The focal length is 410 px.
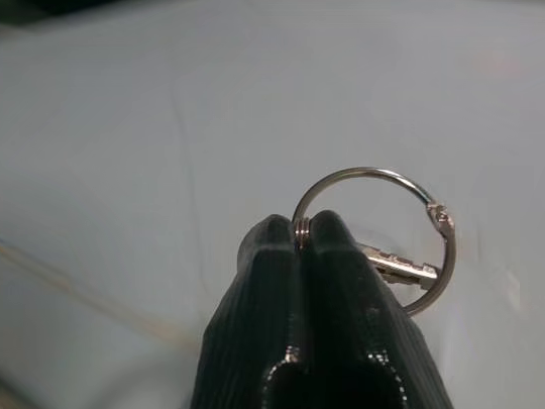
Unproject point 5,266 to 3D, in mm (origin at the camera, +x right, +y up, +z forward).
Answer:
(-90, -21, 133)

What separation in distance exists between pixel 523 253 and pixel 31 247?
0.573ft

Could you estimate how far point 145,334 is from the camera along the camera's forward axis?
11.6 cm

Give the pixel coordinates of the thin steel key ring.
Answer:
(413, 208)

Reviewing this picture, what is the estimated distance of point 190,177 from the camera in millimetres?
180

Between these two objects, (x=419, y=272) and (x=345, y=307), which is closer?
(x=345, y=307)

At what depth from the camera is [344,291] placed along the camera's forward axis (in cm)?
6.7

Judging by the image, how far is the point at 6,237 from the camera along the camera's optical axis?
14.4 cm

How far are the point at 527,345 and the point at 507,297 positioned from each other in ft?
0.056

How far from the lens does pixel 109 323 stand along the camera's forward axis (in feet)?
0.388

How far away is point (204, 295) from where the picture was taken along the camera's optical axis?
12.8cm

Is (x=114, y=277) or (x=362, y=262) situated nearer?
(x=362, y=262)

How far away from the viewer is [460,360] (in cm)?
11.3

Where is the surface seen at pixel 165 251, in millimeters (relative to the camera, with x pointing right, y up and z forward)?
(-38, -17, 142)

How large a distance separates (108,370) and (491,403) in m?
0.100

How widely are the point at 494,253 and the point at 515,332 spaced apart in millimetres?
31

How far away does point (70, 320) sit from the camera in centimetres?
11.8

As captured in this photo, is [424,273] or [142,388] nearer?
[142,388]
